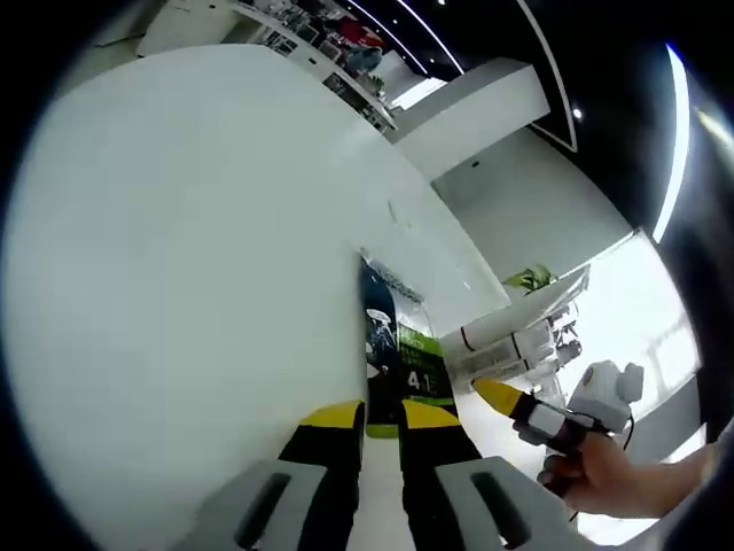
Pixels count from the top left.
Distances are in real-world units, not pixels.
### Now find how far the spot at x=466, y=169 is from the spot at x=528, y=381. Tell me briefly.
Around 3.194m, point to point.

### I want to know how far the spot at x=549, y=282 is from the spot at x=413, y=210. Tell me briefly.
Approximately 0.867m.

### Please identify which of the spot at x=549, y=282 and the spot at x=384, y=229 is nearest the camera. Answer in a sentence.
The spot at x=384, y=229 sits closer.

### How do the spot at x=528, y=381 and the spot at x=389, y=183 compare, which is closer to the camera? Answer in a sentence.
The spot at x=389, y=183 is closest.

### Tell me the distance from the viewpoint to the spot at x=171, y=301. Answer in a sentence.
The depth is 0.078m.

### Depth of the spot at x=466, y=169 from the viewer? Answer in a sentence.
The camera is 3.060m from the spot at x=466, y=169.

